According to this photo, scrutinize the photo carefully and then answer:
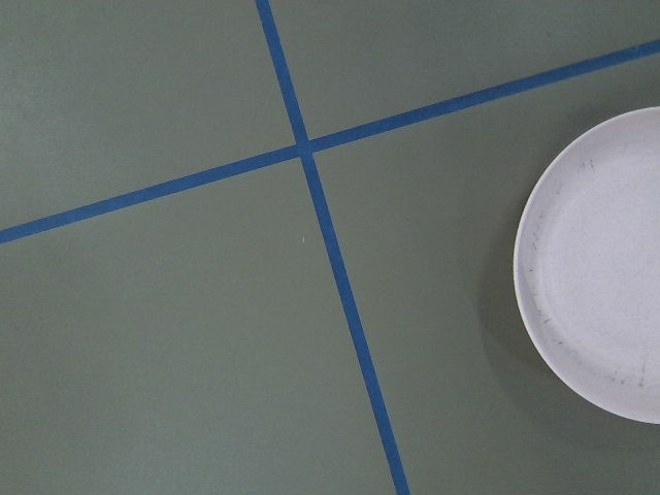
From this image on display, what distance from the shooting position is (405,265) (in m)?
0.373

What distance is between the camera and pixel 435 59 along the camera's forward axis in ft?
1.215

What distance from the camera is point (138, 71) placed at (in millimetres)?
371

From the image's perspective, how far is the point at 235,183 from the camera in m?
0.372

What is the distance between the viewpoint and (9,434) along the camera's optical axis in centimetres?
37.5

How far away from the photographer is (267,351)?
0.373m

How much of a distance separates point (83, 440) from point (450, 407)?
288 millimetres

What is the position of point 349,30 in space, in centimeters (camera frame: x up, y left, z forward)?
(17.0, -1.4, 37.0)

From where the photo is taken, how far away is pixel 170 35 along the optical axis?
371 millimetres

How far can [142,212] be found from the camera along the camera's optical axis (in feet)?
1.220

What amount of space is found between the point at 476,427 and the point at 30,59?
451 mm

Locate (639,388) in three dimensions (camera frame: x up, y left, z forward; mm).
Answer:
(-102, -229, 354)

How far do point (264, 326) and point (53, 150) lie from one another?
21.4 centimetres

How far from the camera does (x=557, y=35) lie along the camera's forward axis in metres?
0.370

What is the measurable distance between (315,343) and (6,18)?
1.148 feet

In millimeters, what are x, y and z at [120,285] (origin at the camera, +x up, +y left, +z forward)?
(-27, 163, 373)

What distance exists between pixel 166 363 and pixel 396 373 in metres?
0.179
